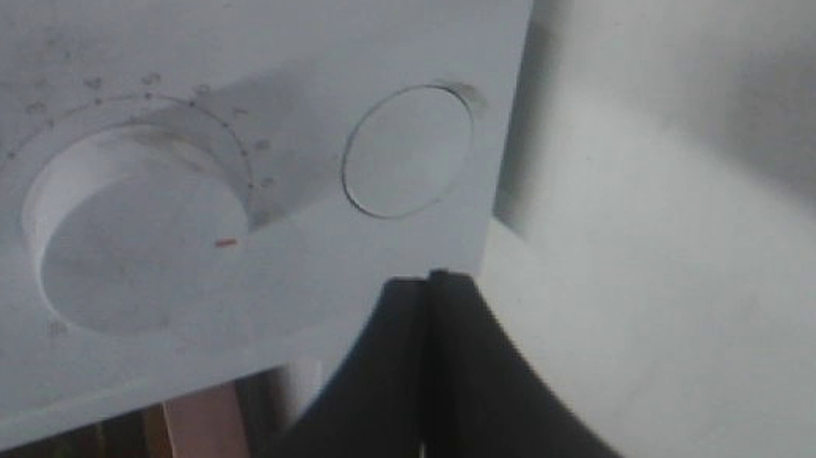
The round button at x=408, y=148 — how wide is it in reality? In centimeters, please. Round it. Around 3 cm.
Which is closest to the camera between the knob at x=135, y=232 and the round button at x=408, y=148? The knob.
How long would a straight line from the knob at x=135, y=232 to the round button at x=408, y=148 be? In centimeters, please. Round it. Around 6 cm.
